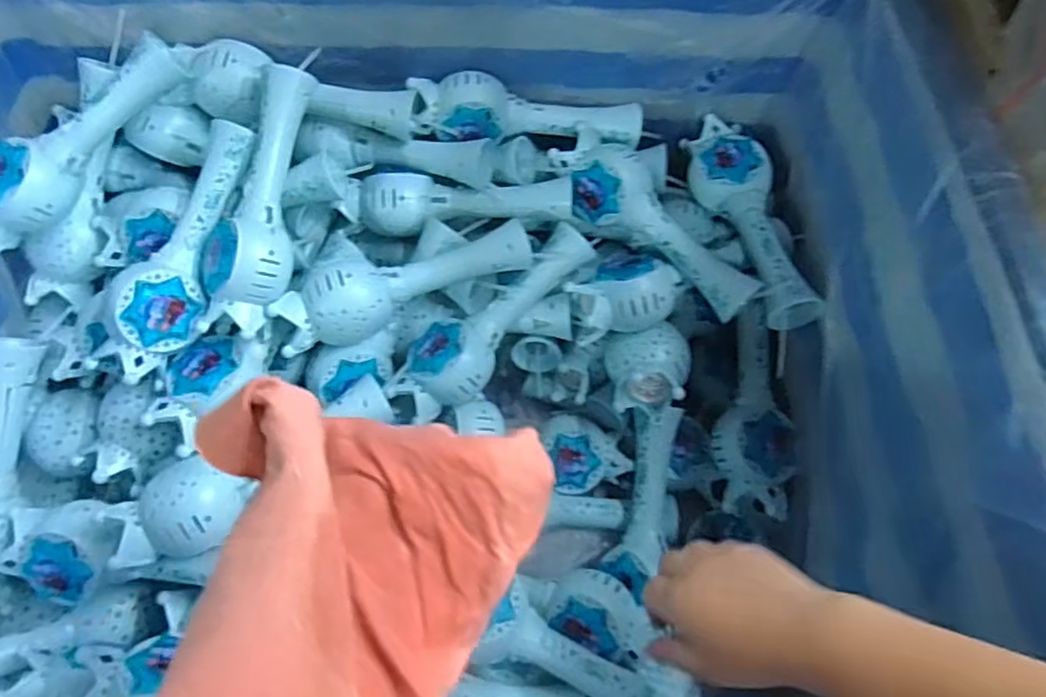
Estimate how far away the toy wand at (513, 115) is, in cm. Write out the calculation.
Edge pixels: (421, 103), (642, 111)
Real span ≈ 21.7 cm
Apparent span = √((642 - 421)² + (111 - 103)²) = 221 px
Focal length ≈ 670 px
Depth = focal length · real span / apparent span = 670 · 21.7 / 221 = 65.8 cm
